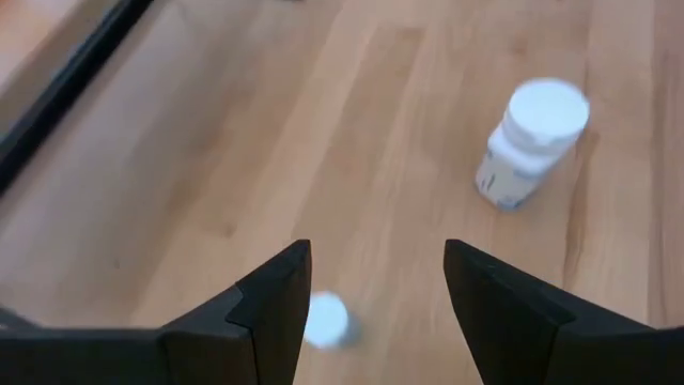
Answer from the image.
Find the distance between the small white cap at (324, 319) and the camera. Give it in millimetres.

Approx. 178 mm.

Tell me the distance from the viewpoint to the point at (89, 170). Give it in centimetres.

Approx. 32.9 cm.

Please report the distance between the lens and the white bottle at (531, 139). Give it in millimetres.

Approx. 183 mm.

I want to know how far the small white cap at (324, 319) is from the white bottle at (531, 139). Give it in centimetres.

Approx. 14.4 cm.

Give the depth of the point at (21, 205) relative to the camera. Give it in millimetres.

Approx. 324 mm.

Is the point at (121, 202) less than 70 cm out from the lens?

Yes.

